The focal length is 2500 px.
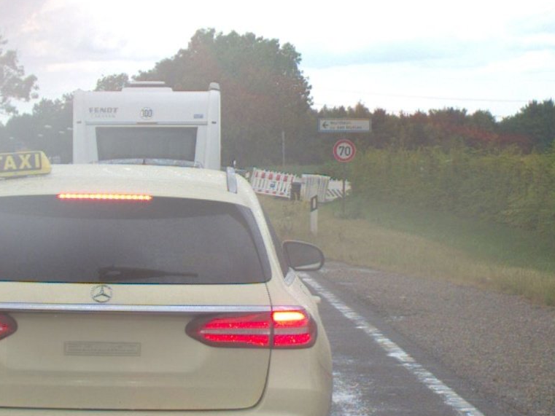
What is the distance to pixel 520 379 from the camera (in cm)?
1793

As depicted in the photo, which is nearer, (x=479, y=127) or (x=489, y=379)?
(x=489, y=379)

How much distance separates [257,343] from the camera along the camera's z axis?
9.20m

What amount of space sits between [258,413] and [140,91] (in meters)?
29.1

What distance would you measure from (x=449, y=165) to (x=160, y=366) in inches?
2366

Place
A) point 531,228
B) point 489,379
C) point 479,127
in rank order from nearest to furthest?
point 489,379 < point 531,228 < point 479,127

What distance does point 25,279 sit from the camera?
918cm

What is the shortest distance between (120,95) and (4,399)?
2912cm

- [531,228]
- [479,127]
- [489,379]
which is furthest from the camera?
[479,127]

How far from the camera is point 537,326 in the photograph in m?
24.3

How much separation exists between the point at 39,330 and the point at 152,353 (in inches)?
16.7

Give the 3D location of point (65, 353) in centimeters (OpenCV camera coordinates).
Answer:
(-78, 53, 919)

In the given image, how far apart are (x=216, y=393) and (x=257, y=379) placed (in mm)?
169

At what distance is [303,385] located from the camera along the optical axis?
923cm

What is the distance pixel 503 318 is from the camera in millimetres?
25516

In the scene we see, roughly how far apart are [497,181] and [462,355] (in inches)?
1594

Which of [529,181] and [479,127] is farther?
[479,127]

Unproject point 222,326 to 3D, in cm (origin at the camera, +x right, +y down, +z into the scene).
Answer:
(-20, 43, 919)

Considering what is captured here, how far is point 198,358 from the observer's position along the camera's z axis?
9.20 m

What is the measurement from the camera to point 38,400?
9.15 meters

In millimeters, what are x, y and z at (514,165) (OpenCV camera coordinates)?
(5282, -941, 56110)

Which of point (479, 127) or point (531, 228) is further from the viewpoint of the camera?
point (479, 127)

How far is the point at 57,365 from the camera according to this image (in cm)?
924
